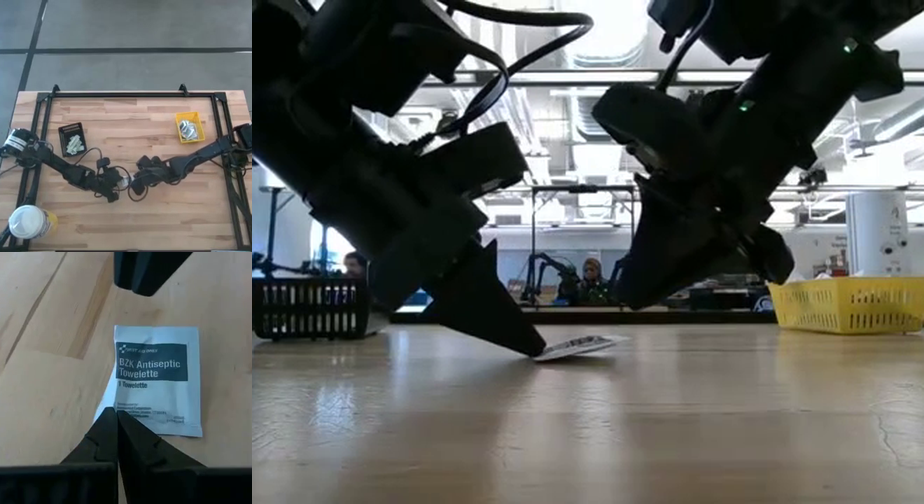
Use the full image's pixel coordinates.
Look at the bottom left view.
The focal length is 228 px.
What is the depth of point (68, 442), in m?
0.108
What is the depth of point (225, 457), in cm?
9.9
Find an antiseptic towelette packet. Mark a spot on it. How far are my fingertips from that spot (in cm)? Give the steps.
Where the fingertips would meet: at (118, 419), depth ≈ 11.0 cm
Antiseptic towelette packet: at (158, 379), depth ≈ 11.3 cm
Ahead = object depth − fingertip depth = 11.3 − 11.0 = 0.3 cm
Right of the fingertips ≈ 2.0 cm
Down from the fingertips ≈ -1.9 cm
Distance = √(ahead² + right² + down²) = √(0.3² + 2.0² + (-1.9)²) = 2.8 cm
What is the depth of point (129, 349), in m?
0.119
